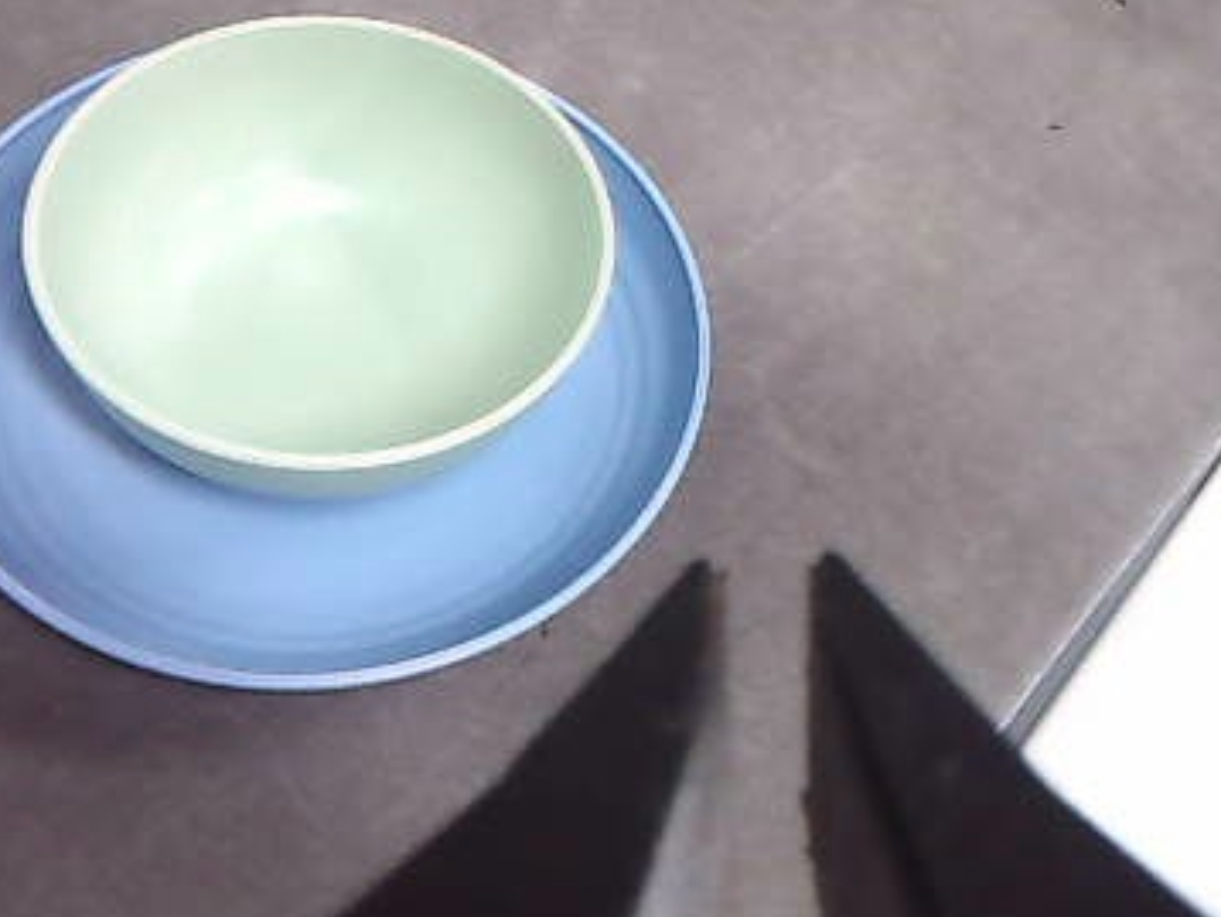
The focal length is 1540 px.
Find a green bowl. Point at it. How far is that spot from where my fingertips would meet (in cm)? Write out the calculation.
Where the fingertips would meet: at (782, 605), depth ~ 12.3 cm
Green bowl: at (322, 240), depth ~ 43.8 cm
Ahead = object depth - fingertip depth = 43.8 - 12.3 = 31.5 cm
Right of the fingertips ~ -12.8 cm
Down from the fingertips ~ -2.8 cm
Distance = sqrt(ahead**2 + right**2 + down**2) = sqrt(31.5**2 + (-12.8)**2 + (-2.8)**2) = 34.1 cm
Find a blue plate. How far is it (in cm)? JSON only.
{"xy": [192, 581], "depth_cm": 37.0}
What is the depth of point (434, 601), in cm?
38.0
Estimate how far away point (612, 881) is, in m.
0.08
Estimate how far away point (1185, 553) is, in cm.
44.5
